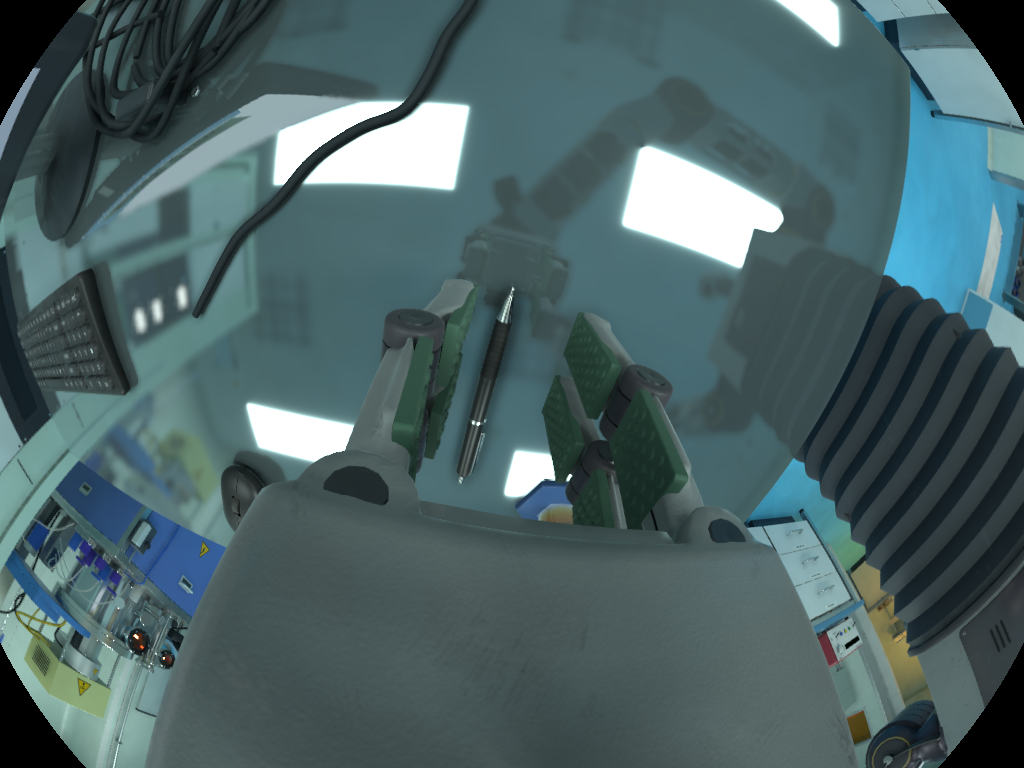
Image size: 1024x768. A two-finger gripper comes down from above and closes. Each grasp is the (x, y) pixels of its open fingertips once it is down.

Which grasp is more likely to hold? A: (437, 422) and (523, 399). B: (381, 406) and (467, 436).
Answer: A

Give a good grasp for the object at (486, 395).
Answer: [[454, 394], [508, 405]]

